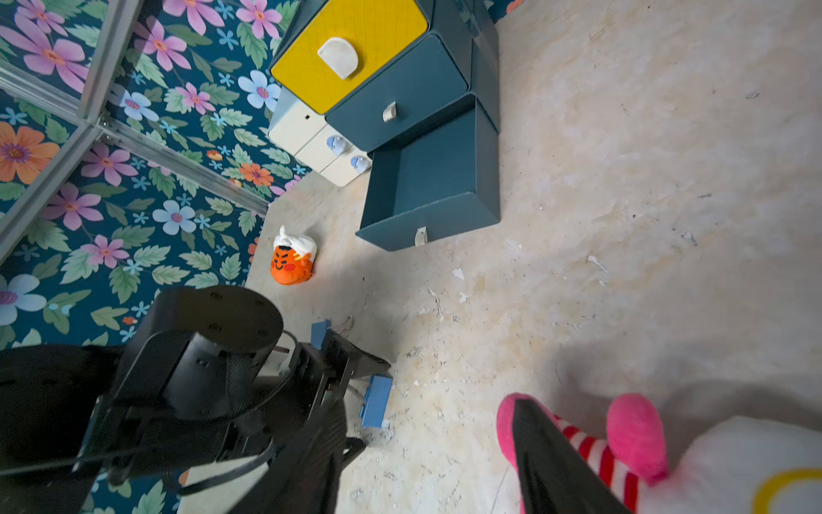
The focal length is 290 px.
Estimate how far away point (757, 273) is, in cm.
18.9
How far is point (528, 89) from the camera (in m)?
0.372
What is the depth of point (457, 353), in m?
0.300
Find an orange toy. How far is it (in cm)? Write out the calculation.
Location: (295, 250)
Edge pixels: (286, 285), (297, 237)
Size in pixels = √((297 − 286)² + (285 − 237)²) = 49 px
Physical size ≈ 8.7 cm
Distance from the camera = focal length × physical size ÷ size in pixels = 290 × 8.7 ÷ 49 = 51.5 cm
